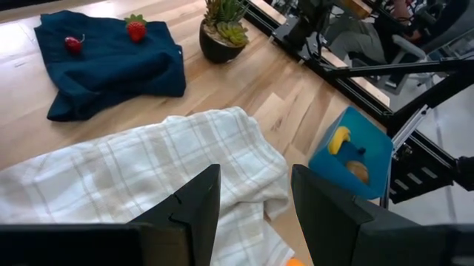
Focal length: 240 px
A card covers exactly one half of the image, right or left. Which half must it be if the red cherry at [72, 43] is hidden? left
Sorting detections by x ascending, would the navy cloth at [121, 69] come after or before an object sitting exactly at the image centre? before
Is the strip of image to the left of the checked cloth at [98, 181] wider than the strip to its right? no
